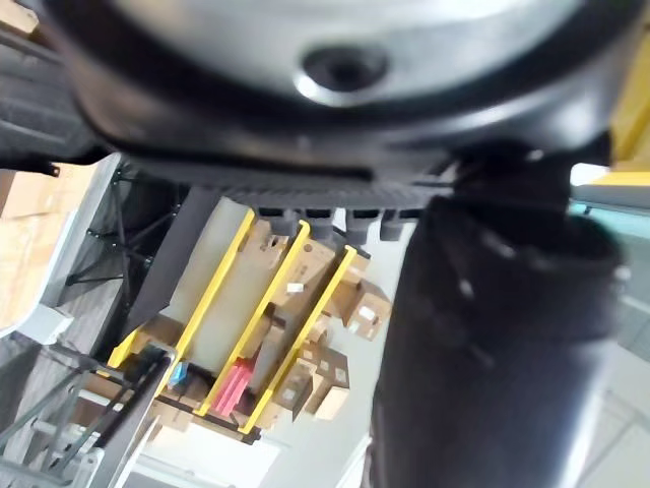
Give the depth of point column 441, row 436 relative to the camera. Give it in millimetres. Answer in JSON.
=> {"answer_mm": 49}
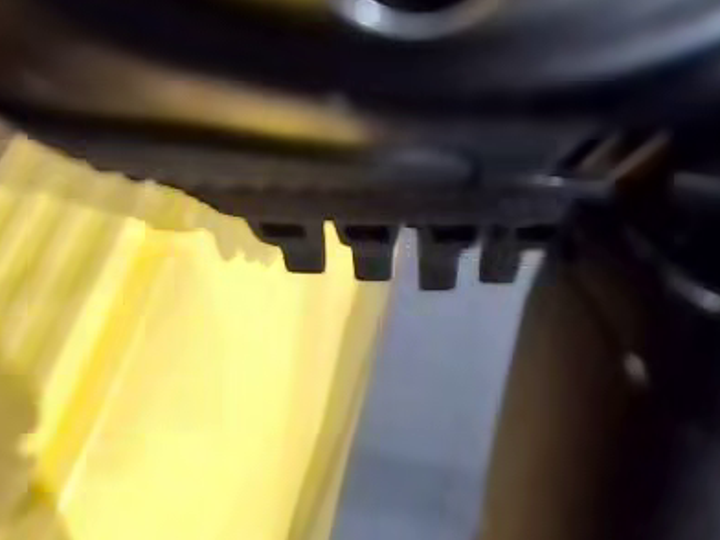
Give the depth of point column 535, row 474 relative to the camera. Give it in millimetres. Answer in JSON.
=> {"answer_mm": 59}
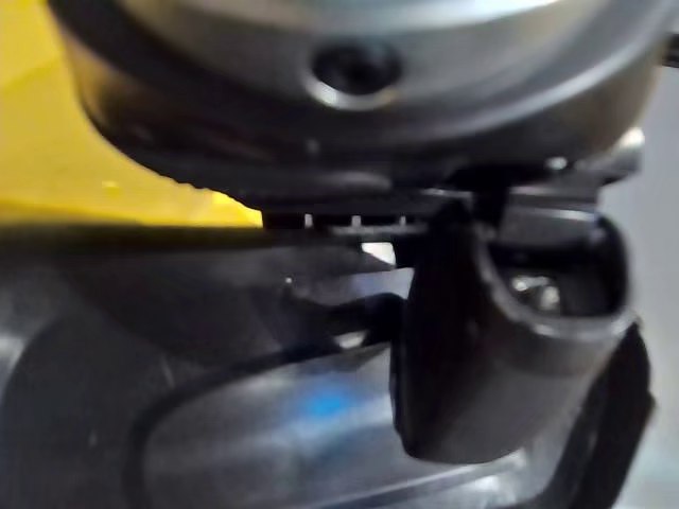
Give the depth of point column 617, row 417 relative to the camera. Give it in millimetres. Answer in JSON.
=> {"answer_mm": 151}
